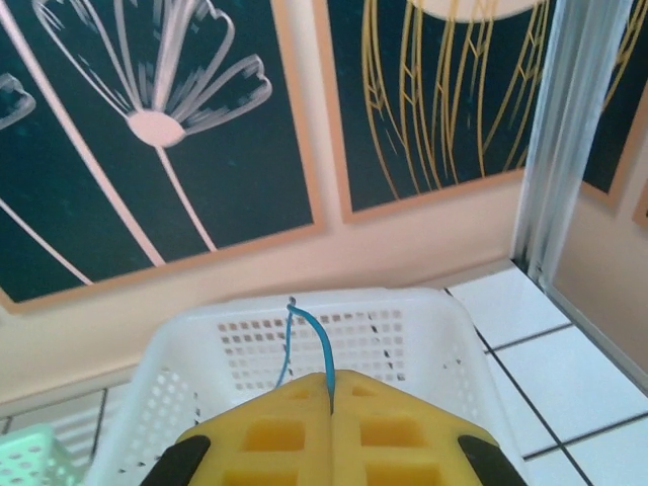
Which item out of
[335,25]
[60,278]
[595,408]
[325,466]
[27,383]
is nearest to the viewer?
[325,466]

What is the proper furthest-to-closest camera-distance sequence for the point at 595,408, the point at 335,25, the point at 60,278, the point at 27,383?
the point at 27,383
the point at 60,278
the point at 595,408
the point at 335,25

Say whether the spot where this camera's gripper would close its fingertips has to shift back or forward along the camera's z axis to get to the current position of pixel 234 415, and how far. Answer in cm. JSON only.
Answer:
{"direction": "back", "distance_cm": 2.2}

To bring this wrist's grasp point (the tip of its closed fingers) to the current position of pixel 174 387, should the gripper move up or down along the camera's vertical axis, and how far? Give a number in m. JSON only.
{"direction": "down", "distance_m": 0.082}

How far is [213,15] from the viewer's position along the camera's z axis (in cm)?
29.6

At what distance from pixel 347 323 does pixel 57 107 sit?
0.947ft

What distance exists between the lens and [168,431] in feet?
1.036

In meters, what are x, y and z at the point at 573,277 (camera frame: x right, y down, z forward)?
(0.298, 0.037, 0.473)

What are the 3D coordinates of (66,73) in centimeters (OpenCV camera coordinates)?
(-19.1, -12.9, 29.3)

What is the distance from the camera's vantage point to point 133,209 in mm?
366

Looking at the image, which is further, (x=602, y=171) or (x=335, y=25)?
(x=602, y=171)

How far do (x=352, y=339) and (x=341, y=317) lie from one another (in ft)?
0.092

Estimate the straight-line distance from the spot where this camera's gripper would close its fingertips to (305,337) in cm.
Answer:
27.2

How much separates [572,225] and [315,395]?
0.480 metres

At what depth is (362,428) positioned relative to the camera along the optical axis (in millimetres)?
68

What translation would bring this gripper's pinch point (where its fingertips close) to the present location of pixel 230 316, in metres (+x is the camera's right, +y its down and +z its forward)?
(-0.084, 0.026, 0.257)

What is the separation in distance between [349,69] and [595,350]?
0.354 m

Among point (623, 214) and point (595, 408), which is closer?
point (595, 408)

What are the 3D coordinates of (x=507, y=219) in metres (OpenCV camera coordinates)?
(0.228, -0.035, 0.494)

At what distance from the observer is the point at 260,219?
40.6cm

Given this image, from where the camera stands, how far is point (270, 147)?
36.5 centimetres

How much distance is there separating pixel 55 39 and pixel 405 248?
1.245ft

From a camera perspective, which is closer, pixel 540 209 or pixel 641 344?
pixel 641 344

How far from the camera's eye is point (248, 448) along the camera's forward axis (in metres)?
0.071

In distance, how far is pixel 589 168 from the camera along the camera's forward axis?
41.5cm

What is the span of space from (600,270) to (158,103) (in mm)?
471

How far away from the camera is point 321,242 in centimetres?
44.2
